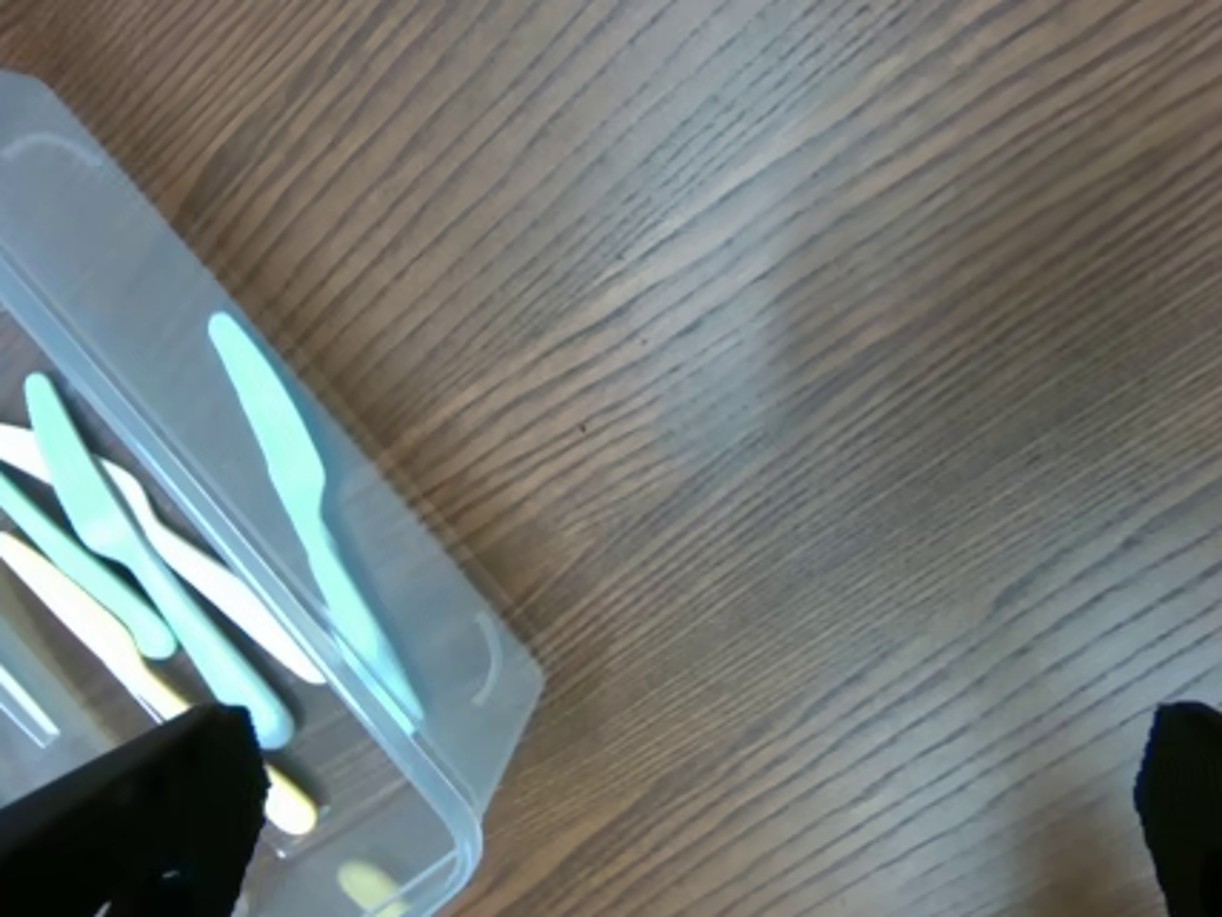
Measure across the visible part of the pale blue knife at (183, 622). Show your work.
Actual span ≈ 16.3 cm
Edge pixels: (30, 410), (273, 746)
Span in the image = sqrt((273 - 30)^2 + (746 - 410)^2) = 415 px
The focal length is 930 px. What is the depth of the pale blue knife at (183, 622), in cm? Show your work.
Distance from the camera = focal length * actual span / span in the image = 930 * 16.3 / 415 = 36.5 cm
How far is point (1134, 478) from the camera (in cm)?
29.7
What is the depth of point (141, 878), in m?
0.08
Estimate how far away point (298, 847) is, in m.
0.39
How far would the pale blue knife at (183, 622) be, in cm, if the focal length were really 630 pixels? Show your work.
Distance from the camera = focal length * actual span / span in the image = 630 * 16.3 / 415 = 24.7 cm
